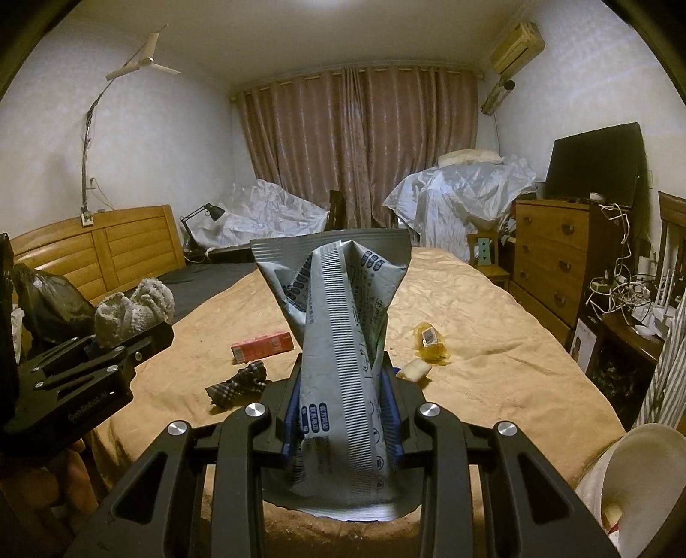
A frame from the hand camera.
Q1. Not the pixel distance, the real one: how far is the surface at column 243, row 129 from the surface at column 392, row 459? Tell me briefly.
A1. ~316 centimeters

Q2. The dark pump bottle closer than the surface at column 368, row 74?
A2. I can't find the dark pump bottle in this picture.

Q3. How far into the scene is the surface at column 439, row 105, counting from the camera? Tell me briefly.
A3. Roughly 211 centimeters from the viewpoint.

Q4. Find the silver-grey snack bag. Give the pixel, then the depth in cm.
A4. column 339, row 344, 9 centimeters

